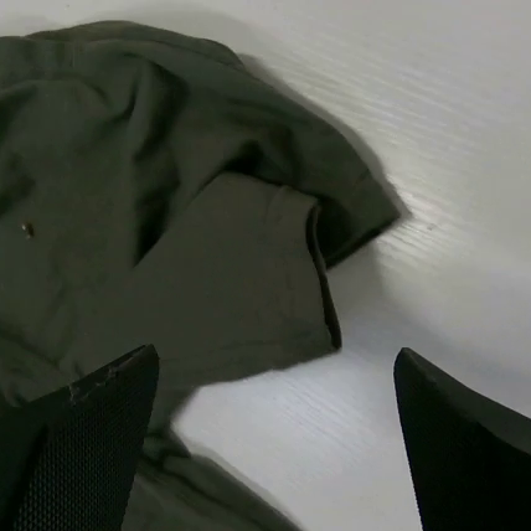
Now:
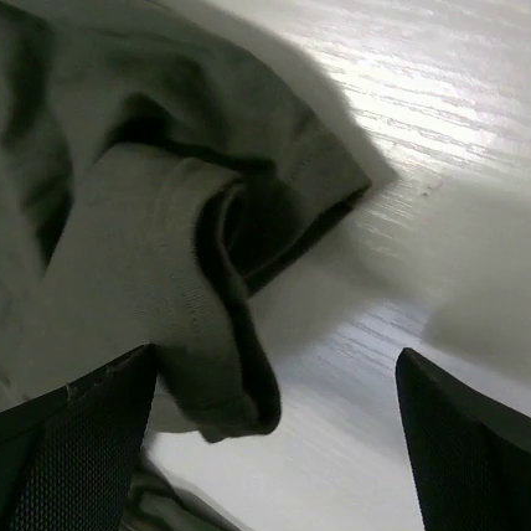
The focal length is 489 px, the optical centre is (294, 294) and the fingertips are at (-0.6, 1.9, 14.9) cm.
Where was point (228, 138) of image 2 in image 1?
[302, 179]
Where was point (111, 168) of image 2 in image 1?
[225, 186]
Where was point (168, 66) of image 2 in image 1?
[272, 127]
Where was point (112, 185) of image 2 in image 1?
[228, 197]
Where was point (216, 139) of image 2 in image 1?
[294, 179]
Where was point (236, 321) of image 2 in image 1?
[322, 286]
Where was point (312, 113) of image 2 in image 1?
[368, 170]
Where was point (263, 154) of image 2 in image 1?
[325, 192]
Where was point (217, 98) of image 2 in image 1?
[299, 153]
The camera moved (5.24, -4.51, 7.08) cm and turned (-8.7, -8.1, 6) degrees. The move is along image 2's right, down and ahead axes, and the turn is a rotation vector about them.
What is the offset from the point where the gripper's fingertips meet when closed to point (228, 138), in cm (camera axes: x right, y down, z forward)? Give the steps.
Match in image 1: (302, 179)
Lens distortion: small
Corrected for the turn = (302, 179) rotated by (8.7, 8.1, -6) degrees = (357, 91)
Parallax in x = 357 - 228 = 129 px
Pixels from centre = 357 - 294 = 63 px
Depth = (focal length × move right - pixels from centre × move ahead) / parallax = (489 × 5.24 - 63 × 7.08) / 129 = (2562.36 - 446.04) / 129 = 2116.32 / 129 = 16.4 cm
Right of the camera = (x - centre x) × depth / focal length = (228 - 294) × 16.4 / 489 = -2.2 cm
Down from the camera = (y - centre y) × depth / focal length = (138 - 294) × 16.4 / 489 = -5.2 cm
Offset = (right, down, depth) - fingertips = (-2.2, -5.2, 16.4) - (-0.6, 1.9, 14.9) = (-1.6, -7.1, 1.5) cm
Between the fingers? no
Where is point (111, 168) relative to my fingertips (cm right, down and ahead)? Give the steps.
Match in image 1: (225, 186)
Lens distortion: small
Corrected for the turn = (225, 186) rotated by (8.7, 8.1, -6) degrees = (278, 111)
Parallax in x = 278 - 111 = 167 px
Pixels from centre = 278 - 294 = -16 px
Depth = (focal length × move right - pixels from centre × move ahead) / parallax = (489 × 5.24 - (-16) × 7.08) / 167 = (2562.36 - (-113.28)) / 167 = 2675.64 / 167 = 16.0 cm
Right of the camera = (x - centre x) × depth / focal length = (111 - 294) × 16.0 / 489 = -6.0 cm
Down from the camera = (y - centre y) × depth / focal length = (168 - 294) × 16.0 / 489 = -4.1 cm
Offset = (right, down, depth) - fingertips = (-6.0, -4.1, 16.0) - (-0.6, 1.9, 14.9) = (-5.4, -6.0, 1.1) cm
Between the fingers? no
